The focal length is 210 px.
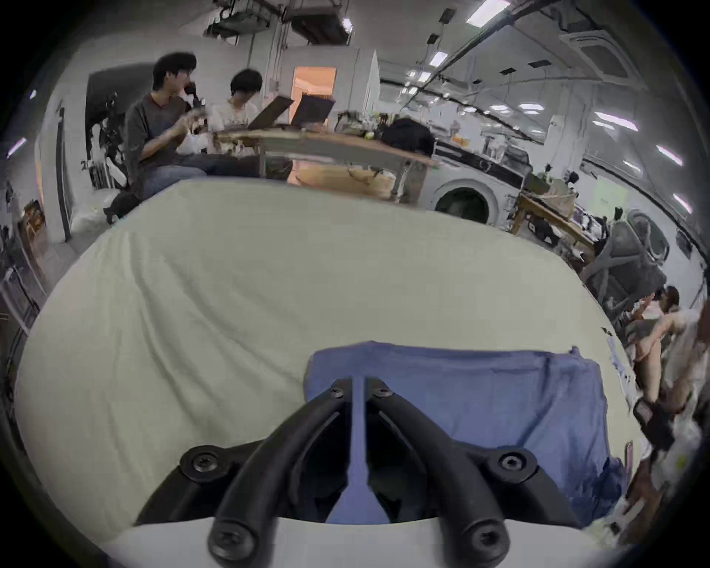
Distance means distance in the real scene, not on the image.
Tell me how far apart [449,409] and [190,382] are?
0.995 ft

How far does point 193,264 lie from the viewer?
30.7cm

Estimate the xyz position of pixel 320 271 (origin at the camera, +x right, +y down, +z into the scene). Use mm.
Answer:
(-60, -22, 357)

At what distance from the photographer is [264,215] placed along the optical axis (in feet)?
1.576

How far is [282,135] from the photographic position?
665 millimetres

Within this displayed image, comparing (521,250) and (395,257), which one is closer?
(395,257)

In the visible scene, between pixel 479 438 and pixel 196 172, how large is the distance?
4.097ft

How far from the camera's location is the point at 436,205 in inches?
42.06

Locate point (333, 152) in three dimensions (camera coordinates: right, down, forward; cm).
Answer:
(-9.9, -59.2, 82.5)

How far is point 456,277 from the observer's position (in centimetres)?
42.7

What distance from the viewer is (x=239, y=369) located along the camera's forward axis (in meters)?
0.206

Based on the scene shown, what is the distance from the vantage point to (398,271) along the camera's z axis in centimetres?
40.1

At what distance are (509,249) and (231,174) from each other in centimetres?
144.9

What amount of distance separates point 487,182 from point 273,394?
125.4cm

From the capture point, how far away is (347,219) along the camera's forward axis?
535 millimetres

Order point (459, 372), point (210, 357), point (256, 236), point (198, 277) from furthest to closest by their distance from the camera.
point (256, 236), point (198, 277), point (459, 372), point (210, 357)

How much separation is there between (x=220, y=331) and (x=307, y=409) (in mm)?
219

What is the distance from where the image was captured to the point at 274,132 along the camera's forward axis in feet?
2.228

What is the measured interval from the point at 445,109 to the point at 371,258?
799.0 centimetres

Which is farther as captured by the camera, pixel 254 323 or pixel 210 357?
pixel 254 323

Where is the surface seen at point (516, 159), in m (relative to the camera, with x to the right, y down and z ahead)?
(1.713, -1.329, 1.544)

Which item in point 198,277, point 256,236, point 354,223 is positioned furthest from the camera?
point 354,223
